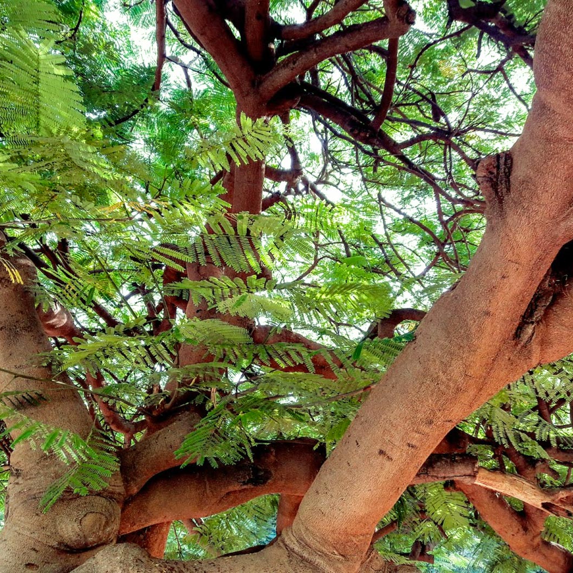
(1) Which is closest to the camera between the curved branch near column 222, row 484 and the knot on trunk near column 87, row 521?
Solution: the knot on trunk
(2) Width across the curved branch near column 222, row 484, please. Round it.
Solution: 11 centimeters
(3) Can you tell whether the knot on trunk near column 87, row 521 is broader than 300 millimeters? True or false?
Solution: false
